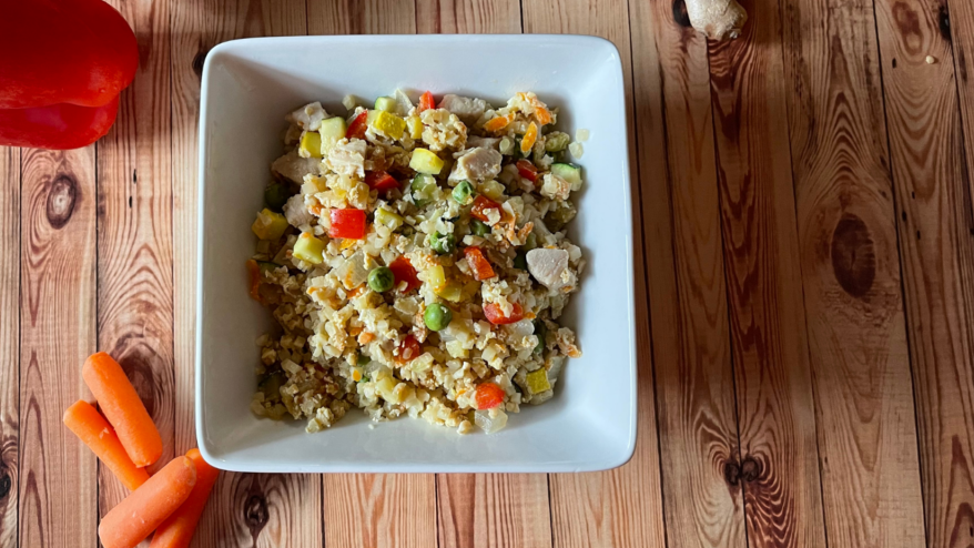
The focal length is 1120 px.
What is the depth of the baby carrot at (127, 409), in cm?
48.1
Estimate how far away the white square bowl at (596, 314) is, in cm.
43.6
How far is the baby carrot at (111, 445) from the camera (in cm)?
48.4
